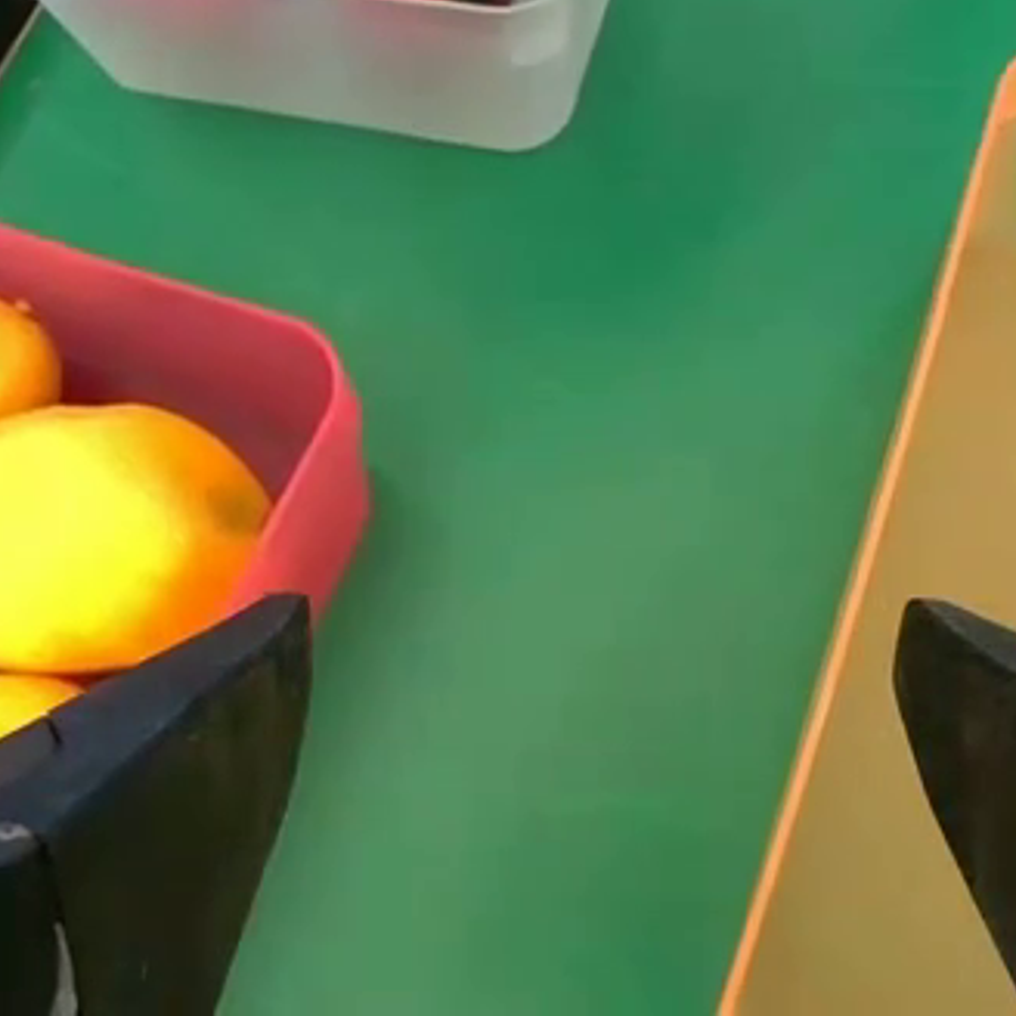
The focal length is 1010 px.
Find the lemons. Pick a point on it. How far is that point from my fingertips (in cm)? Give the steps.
Where the fingertips would meet: at (612, 642), depth ~ 11.0 cm
Lemons: at (78, 534), depth ~ 22.8 cm
Ahead = object depth - fingertip depth = 22.8 - 11.0 = 11.8 cm
Right of the fingertips ~ -11.1 cm
Down from the fingertips ~ -0.4 cm
Distance = sqrt(ahead**2 + right**2 + down**2) = sqrt(11.8**2 + (-11.1)**2 + (-0.4)**2) = 16.2 cm
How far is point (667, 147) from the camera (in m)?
0.324
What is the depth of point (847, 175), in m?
0.314
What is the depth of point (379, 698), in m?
0.270
